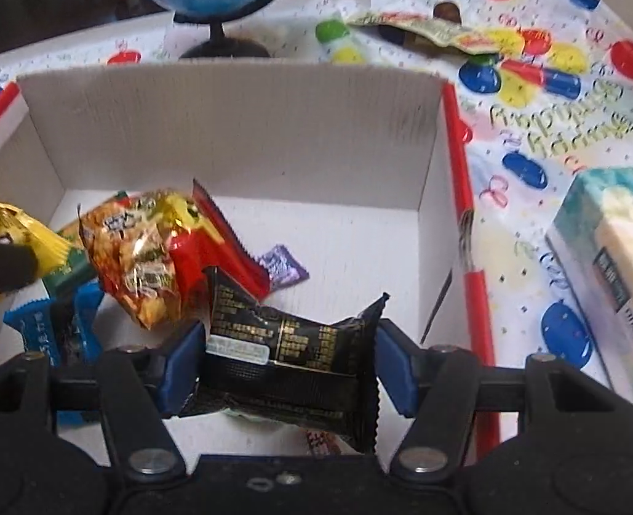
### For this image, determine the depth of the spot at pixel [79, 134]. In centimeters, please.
Approximately 28.0 cm.

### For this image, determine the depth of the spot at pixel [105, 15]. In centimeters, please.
Approximately 208.7 cm.

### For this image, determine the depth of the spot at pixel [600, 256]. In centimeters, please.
Approximately 23.4 cm.

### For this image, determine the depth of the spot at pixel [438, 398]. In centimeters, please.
Approximately 7.9 cm.

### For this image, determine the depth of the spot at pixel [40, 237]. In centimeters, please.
Approximately 16.7 cm.

